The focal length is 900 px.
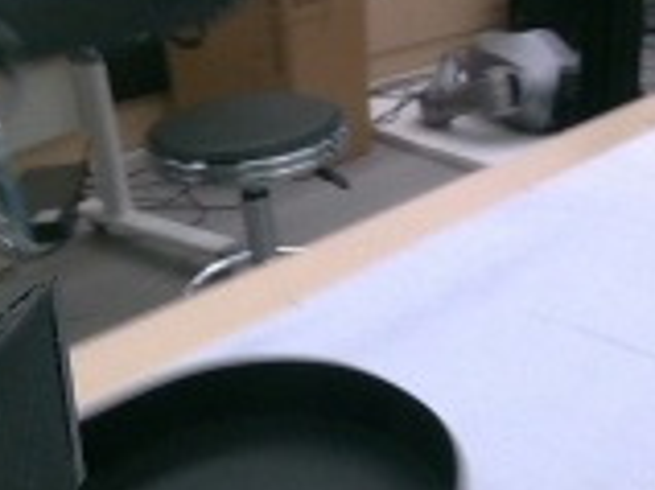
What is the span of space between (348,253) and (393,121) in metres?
2.119

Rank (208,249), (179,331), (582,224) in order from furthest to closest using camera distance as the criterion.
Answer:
(208,249) > (582,224) > (179,331)

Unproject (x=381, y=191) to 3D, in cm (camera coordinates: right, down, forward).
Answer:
(13.9, -13.4, 225.6)

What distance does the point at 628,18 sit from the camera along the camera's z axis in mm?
1451

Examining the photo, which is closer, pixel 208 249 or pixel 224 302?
pixel 224 302

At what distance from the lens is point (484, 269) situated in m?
0.501

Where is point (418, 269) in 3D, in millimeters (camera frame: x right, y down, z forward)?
(53, 14, 510)

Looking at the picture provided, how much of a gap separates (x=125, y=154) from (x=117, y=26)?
2.398 metres

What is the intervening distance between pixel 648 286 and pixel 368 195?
1.786m

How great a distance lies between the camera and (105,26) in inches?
11.04

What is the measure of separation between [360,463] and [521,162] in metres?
0.402

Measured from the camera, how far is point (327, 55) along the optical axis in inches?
90.28

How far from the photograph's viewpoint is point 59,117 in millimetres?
2069

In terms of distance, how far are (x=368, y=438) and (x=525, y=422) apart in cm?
6.7

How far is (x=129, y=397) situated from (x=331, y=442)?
0.272 feet

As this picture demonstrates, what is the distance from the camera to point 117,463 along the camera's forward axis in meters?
0.365

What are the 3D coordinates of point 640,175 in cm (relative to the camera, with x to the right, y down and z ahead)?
(21.7, -4.9, 60.4)

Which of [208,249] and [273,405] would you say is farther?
[208,249]

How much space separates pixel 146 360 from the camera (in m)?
0.481

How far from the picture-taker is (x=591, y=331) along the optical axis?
16.94 inches

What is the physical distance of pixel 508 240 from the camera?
0.531 metres

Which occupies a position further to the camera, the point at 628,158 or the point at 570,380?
the point at 628,158

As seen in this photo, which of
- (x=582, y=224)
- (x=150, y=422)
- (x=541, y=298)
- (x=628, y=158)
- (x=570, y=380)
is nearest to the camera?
(x=150, y=422)
